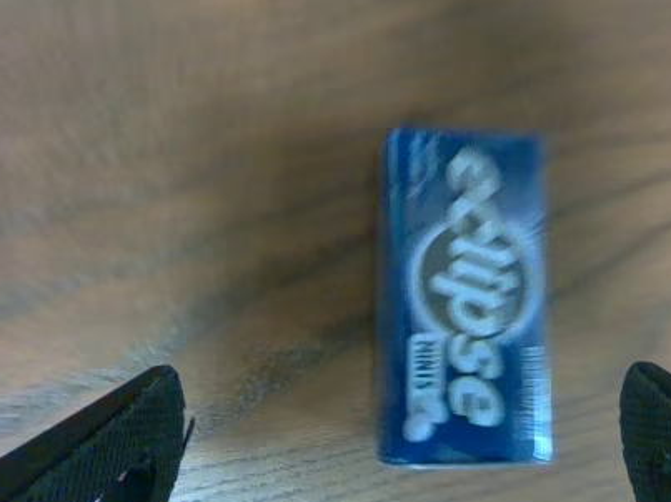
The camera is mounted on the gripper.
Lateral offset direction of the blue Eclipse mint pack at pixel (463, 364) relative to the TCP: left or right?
right

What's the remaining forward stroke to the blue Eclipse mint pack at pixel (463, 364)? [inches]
1.0 in

